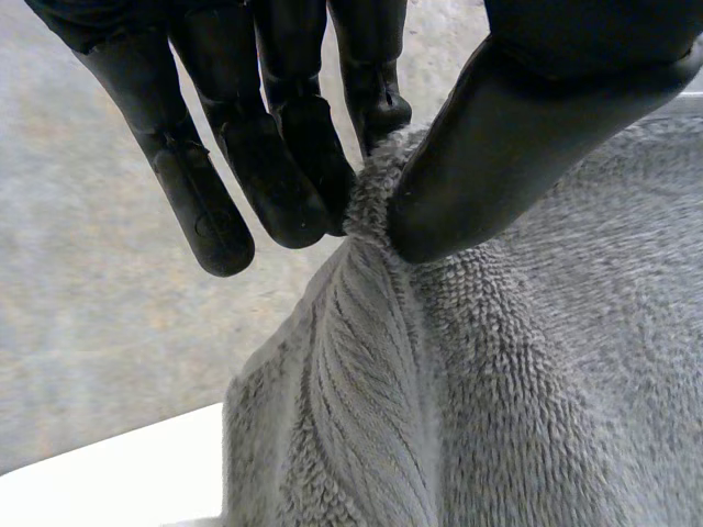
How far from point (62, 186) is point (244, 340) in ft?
1.028

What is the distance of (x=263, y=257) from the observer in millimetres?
647

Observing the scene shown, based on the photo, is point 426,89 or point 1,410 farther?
point 426,89

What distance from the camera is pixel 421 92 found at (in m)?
0.730

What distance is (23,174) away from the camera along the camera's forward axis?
518 mm

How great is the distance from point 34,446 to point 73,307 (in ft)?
0.605

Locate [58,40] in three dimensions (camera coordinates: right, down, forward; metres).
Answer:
(-0.357, -0.277, 0.520)

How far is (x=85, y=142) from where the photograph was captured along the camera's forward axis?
540 mm

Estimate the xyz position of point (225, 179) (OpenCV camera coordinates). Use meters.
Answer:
(-0.181, -0.125, 0.614)

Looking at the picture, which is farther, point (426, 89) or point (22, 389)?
point (426, 89)

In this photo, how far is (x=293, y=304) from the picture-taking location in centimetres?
67.4

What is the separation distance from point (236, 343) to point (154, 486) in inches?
8.78

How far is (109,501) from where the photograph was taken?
1.477ft

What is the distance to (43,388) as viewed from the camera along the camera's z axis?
0.547 metres

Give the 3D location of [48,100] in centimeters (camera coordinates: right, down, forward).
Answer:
(-37.0, -20.4, 52.1)

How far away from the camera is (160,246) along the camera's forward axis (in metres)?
0.588

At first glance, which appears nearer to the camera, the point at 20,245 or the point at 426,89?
the point at 20,245

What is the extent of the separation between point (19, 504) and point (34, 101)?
1.520ft

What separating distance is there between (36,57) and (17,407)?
1.418 ft

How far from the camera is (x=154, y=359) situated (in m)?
0.599

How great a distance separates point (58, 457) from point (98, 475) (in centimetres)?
10.1
